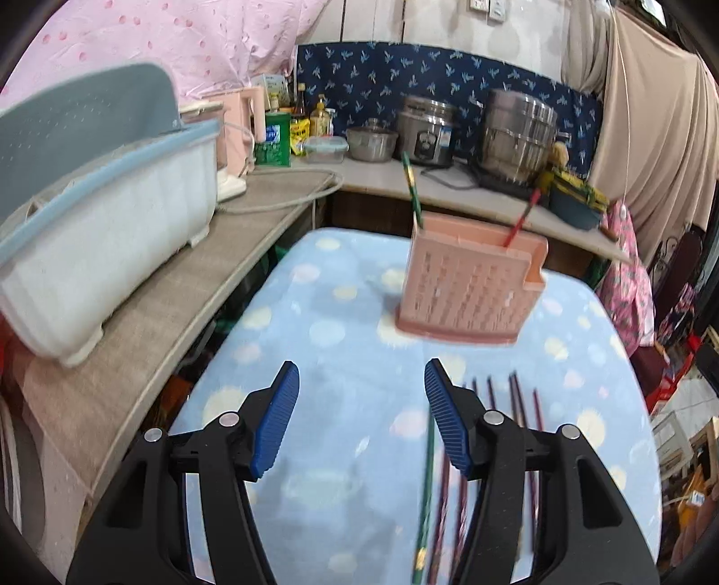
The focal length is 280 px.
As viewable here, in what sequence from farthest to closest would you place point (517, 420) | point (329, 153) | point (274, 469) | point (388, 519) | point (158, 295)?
1. point (329, 153)
2. point (158, 295)
3. point (517, 420)
4. point (274, 469)
5. point (388, 519)

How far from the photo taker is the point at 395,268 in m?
0.476

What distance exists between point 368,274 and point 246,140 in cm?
49.3

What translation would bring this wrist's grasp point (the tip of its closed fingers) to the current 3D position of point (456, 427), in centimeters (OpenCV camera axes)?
(3.1, 0.8, -5.5)

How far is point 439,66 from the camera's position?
0.841 meters

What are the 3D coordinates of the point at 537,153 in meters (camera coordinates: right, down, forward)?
(0.596, -0.464, 0.704)

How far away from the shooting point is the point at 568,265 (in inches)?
31.42

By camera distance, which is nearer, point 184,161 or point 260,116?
point 184,161

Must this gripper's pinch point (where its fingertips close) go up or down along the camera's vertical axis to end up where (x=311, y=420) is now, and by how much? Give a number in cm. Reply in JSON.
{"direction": "down", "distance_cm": 9.8}

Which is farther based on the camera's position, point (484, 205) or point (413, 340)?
point (484, 205)

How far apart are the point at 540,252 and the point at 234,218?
504 millimetres

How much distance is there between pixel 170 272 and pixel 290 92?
1.132 m

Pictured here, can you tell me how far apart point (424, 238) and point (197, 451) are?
267 millimetres

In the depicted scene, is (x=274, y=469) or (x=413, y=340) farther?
(x=413, y=340)

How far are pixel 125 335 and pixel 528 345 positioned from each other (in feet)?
1.772

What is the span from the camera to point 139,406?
0.593ft

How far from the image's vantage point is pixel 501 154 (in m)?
0.753

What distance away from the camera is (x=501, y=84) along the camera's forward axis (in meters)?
0.818

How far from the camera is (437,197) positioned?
68.9 centimetres

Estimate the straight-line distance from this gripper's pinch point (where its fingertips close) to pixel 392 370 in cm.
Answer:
20.0

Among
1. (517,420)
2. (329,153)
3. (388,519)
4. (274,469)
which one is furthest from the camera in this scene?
(329,153)

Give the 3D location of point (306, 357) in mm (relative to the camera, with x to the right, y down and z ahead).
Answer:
(-65, 79, 323)

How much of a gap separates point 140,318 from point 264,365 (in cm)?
16.9

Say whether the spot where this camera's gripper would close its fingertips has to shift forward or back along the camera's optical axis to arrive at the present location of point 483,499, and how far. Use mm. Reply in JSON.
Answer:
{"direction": "back", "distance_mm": 86}

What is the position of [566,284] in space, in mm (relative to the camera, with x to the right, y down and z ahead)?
(464, -17, 495)

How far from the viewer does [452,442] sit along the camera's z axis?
7.7 centimetres

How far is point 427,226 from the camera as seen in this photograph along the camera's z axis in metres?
0.324
